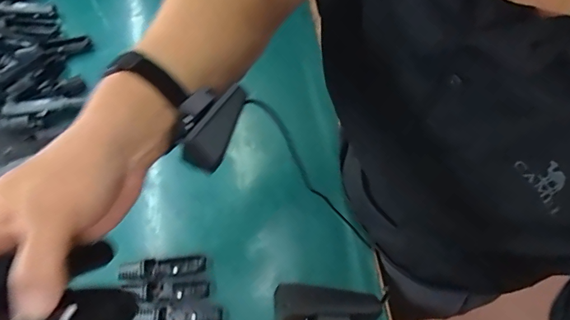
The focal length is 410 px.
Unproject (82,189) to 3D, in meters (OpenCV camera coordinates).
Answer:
(-0.116, 0.017, 0.236)

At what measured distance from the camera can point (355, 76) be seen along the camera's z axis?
374 millimetres

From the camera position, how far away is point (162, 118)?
295 mm

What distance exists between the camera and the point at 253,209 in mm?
673

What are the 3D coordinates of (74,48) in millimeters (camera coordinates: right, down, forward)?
(-384, -202, 752)

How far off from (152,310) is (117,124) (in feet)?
1.278

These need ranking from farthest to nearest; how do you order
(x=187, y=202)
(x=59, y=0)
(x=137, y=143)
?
(x=59, y=0) > (x=187, y=202) > (x=137, y=143)

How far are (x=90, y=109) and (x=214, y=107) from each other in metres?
0.082

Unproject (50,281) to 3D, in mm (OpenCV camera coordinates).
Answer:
(-125, 65, 220)

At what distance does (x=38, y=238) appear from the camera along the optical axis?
0.713ft

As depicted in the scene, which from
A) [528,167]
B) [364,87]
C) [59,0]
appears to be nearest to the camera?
[528,167]

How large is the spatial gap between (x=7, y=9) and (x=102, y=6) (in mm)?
165

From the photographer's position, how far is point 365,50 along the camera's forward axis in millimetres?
346

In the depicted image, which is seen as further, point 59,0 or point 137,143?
point 59,0

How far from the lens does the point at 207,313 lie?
1.933 ft

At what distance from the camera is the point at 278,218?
2.241 feet

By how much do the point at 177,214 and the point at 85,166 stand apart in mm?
390

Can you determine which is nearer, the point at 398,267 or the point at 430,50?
the point at 430,50

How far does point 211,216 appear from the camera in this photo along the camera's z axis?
2.120 ft

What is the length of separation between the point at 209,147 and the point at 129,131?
0.177ft

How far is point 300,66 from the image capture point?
0.727 m

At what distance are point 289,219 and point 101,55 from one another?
46.3 cm
